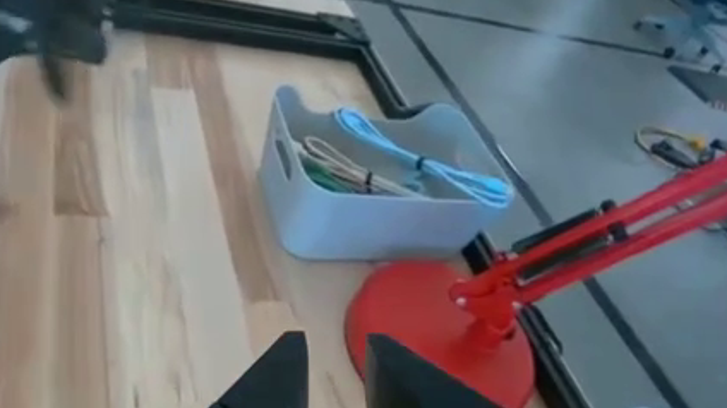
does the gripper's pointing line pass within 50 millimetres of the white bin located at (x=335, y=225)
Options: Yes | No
No
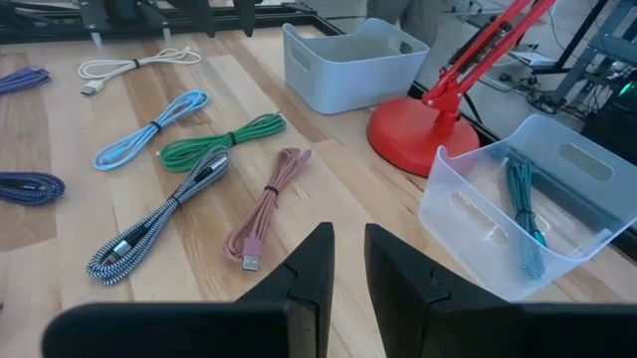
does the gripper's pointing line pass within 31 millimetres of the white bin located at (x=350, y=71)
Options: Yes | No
No
